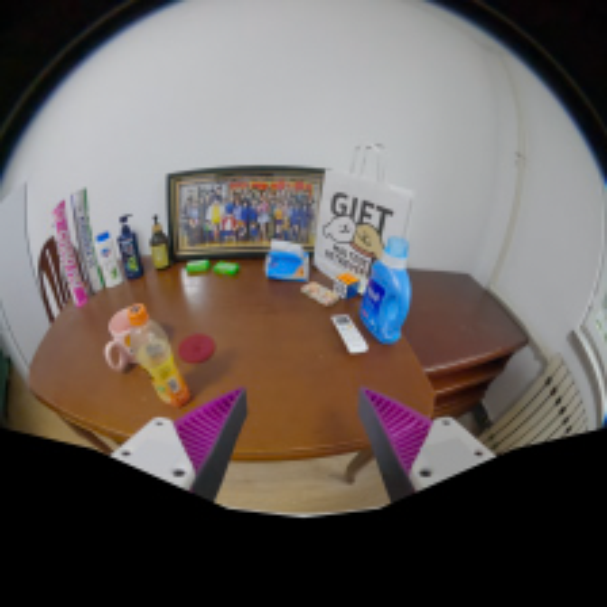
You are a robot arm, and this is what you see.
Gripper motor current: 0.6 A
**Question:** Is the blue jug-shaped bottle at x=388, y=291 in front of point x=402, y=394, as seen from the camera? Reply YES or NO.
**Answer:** NO.

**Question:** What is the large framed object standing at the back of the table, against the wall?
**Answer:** A framed group photo

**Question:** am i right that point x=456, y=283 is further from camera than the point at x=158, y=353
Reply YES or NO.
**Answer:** YES.

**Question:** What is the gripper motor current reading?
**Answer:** The gripper motor current reads 0.6 A.

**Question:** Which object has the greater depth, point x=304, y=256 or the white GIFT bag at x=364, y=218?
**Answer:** Point x=304, y=256.

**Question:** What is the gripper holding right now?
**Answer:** The gripper isn't holding anything; its jaws are open and empty.

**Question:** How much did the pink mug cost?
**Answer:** Can't tell from the photo

